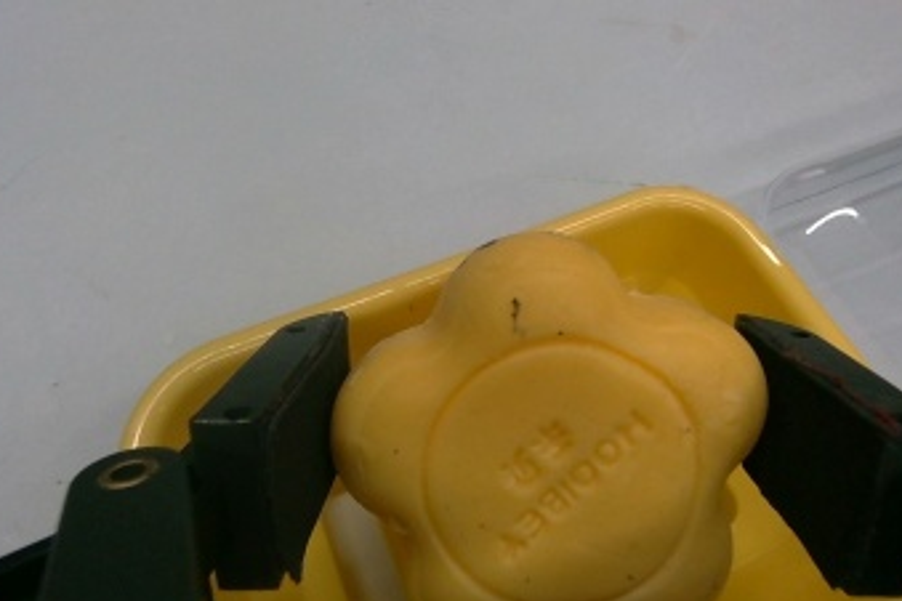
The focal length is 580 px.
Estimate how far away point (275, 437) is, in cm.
6.5
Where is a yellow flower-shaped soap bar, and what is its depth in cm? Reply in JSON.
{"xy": [549, 418], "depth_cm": 6.7}
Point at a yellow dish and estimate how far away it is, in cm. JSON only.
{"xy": [682, 245], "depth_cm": 12.7}
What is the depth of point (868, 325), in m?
0.151
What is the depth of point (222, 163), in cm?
17.0
